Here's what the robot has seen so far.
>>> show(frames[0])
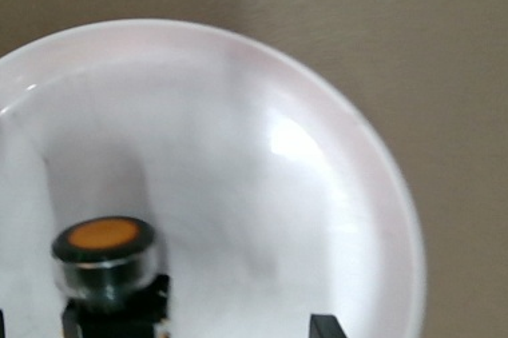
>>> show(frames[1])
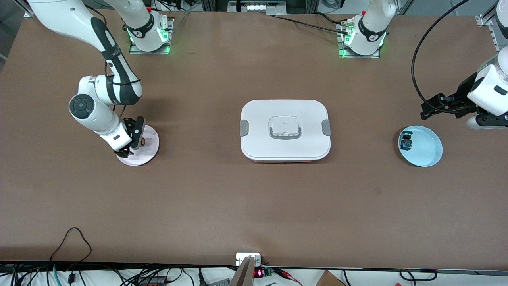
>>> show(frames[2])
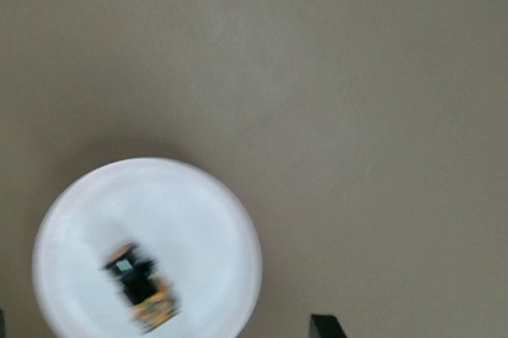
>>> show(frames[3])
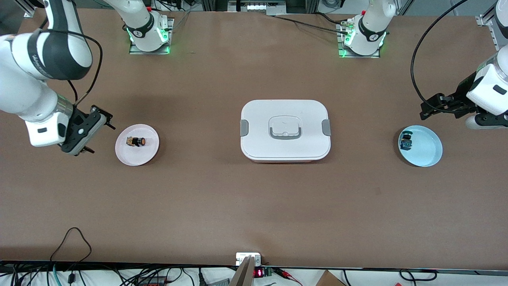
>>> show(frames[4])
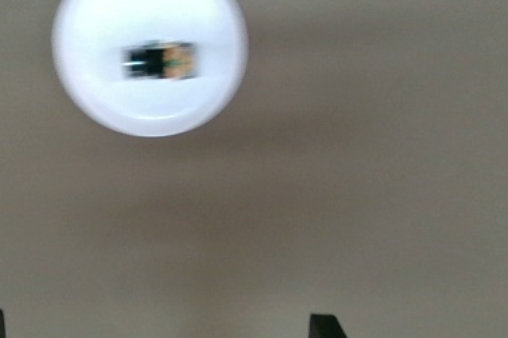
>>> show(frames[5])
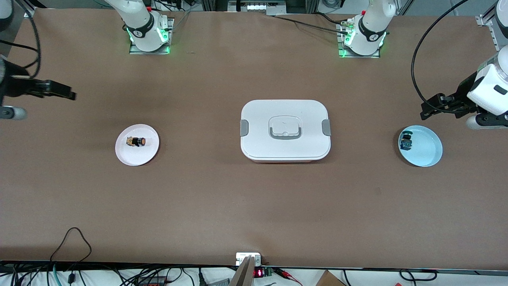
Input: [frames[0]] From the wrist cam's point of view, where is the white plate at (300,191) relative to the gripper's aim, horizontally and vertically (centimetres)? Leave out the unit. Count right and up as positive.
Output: [+4.8, +3.8]
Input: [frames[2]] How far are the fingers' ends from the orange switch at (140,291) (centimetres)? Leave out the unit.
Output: 25.8
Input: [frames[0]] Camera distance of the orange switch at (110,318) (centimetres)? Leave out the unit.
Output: 16.2
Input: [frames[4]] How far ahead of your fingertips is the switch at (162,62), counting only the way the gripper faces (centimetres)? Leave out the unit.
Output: 35.1
